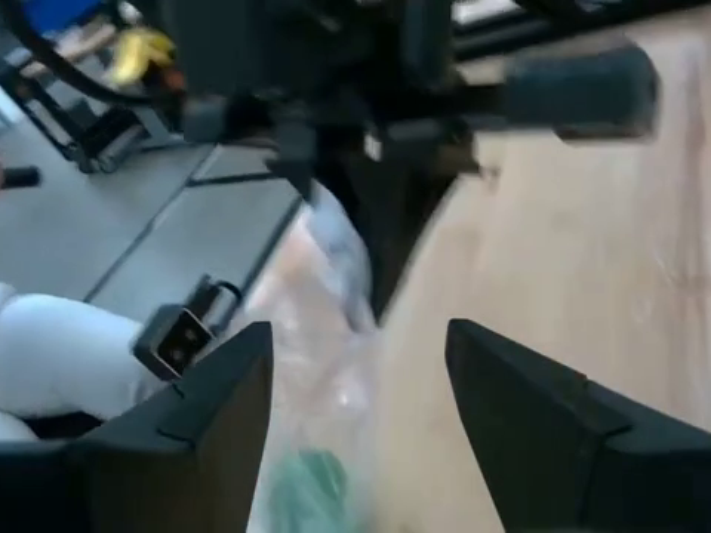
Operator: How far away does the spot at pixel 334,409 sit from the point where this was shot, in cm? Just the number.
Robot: 30.1
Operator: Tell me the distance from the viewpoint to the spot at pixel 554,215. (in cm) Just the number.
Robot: 34.6
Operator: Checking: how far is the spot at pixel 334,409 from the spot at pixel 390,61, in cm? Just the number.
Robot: 21.3
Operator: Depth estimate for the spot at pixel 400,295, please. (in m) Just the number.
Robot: 0.348
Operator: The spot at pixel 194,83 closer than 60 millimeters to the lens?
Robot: No
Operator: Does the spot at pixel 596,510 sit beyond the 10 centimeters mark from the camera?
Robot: No
